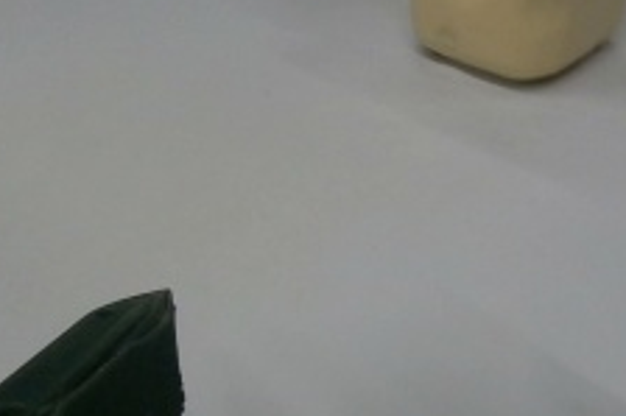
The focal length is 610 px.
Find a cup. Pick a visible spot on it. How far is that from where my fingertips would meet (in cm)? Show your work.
Where the fingertips would meet: pixel (421, 325), depth ≈ 11.2 cm
Cup: pixel (521, 9), depth ≈ 24.5 cm
Forward = object depth - fingertip depth = 24.5 - 11.2 = 13.3 cm
Right of the fingertips ≈ 5.1 cm
Down from the fingertips ≈ -12.0 cm
Distance = √(forward² + right² + down²) = √(13.3² + 5.1² + (-12.0)²) = 18.6 cm
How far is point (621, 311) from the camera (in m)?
0.18
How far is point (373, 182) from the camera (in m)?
0.23
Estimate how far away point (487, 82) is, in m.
0.28
